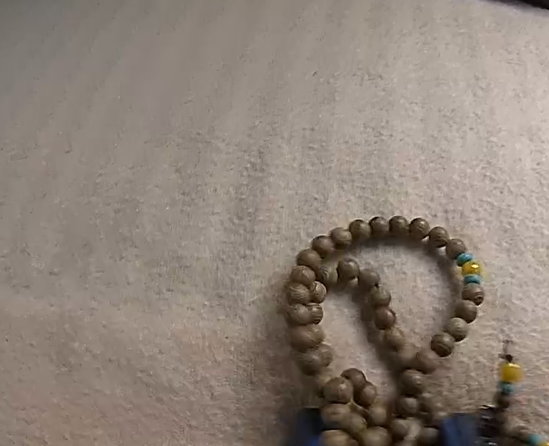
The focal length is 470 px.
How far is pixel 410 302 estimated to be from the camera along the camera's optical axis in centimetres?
13.0

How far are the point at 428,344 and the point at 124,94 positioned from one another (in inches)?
6.36

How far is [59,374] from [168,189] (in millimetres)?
71

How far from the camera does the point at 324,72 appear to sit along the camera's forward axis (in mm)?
190

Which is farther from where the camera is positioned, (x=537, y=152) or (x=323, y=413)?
(x=537, y=152)

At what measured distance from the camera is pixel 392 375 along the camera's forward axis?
0.388 feet

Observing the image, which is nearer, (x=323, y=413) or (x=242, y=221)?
(x=323, y=413)

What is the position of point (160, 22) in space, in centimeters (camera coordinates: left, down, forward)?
(6.4, -10.7, 22.9)

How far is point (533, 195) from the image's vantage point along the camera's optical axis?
14.7cm

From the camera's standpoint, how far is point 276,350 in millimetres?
125

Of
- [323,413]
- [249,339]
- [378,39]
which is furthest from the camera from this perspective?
[378,39]

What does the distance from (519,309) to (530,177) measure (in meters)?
0.06

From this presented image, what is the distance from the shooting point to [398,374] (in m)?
0.12

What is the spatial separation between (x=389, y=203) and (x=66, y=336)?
113 mm

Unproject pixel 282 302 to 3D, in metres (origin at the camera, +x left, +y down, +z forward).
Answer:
(-0.002, 0.023, 0.133)

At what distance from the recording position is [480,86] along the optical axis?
0.593ft

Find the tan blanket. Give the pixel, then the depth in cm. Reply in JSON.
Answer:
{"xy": [77, 284], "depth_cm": 14.5}

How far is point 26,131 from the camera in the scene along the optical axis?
19.3 centimetres

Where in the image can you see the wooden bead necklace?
(380, 360)
